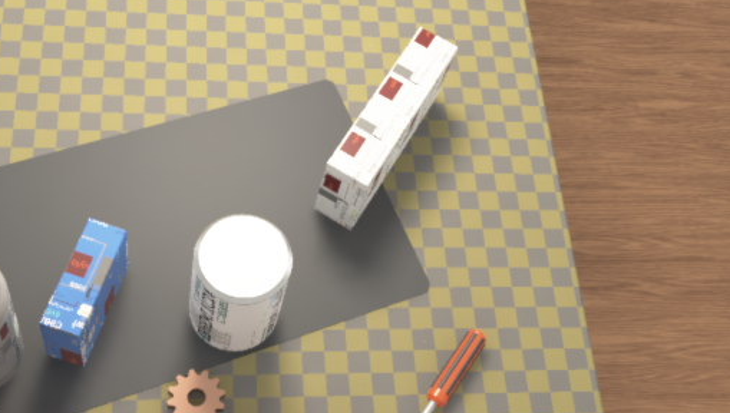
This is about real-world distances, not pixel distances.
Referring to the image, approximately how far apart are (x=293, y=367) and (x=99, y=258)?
0.600 feet

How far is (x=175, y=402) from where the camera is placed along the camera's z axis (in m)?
0.845

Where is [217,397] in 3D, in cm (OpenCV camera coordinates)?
(-11.6, 15.1, 85.2)

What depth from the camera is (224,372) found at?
2.870 feet

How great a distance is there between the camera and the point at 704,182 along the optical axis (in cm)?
200.2

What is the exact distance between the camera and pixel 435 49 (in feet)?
3.130

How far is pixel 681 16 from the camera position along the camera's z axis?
2182mm

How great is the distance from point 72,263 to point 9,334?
71 millimetres

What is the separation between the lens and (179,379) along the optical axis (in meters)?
0.853

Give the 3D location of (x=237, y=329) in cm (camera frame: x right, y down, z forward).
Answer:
(-9.9, 9.5, 83.4)

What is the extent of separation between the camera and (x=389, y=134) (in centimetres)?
90.5

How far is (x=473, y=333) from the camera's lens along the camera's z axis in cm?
91.1

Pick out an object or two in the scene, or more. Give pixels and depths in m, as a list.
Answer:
- screwdriver (448,382): 0.887 m
- box (85,293): 0.809 m
- can (238,281): 0.793 m
